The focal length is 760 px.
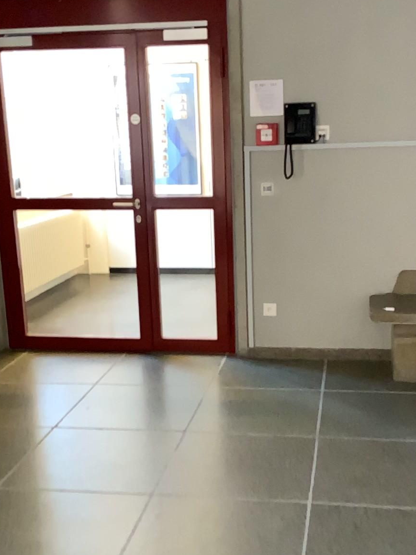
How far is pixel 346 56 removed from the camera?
4665 millimetres

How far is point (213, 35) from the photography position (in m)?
4.80

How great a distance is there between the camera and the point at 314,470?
345cm

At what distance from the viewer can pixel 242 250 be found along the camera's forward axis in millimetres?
4967

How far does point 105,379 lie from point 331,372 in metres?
1.43

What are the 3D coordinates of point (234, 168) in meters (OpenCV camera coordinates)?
(0.18, -0.71, 4.91)

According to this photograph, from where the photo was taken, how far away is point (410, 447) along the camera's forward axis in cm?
363

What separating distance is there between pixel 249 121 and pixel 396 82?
0.94 metres

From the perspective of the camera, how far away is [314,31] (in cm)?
467

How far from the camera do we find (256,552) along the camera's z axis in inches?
111

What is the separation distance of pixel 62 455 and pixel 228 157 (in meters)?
2.21

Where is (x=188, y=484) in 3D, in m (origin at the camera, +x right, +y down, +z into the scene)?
(-0.09, 0.93, 3.37)

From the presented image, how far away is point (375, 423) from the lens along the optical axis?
156 inches

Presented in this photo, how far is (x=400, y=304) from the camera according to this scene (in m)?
4.73

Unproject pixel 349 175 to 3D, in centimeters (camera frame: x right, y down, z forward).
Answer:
(91, -65, 482)
